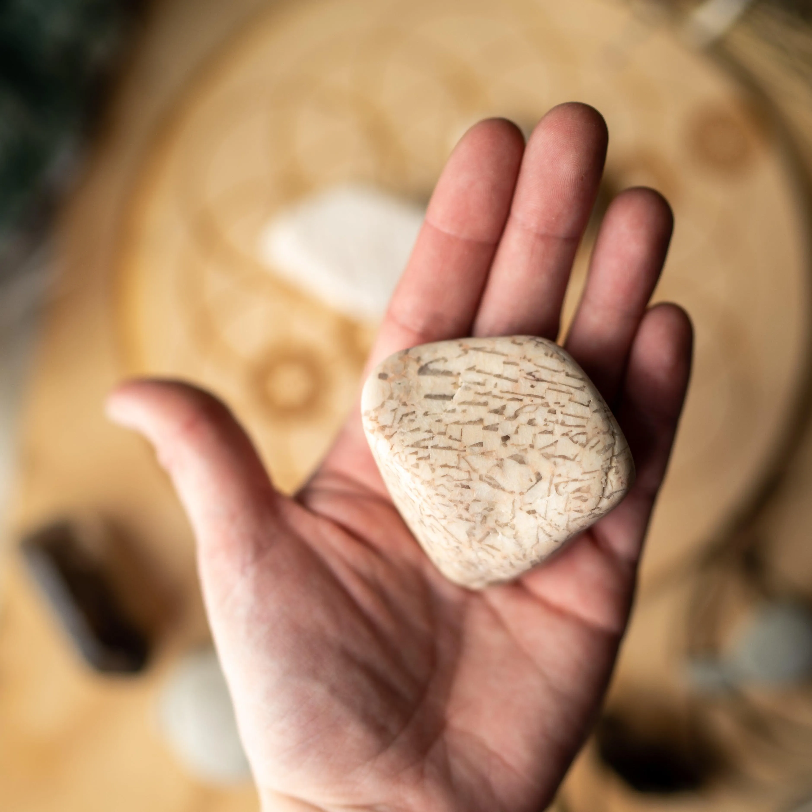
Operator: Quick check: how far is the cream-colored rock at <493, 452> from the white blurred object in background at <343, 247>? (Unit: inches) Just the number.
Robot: 5.8
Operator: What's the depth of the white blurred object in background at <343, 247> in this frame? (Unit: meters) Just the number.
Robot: 0.366
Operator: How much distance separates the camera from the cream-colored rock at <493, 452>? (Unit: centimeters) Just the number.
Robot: 23.9
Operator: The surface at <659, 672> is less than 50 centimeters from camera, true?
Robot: yes
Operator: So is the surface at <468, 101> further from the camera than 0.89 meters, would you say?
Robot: no
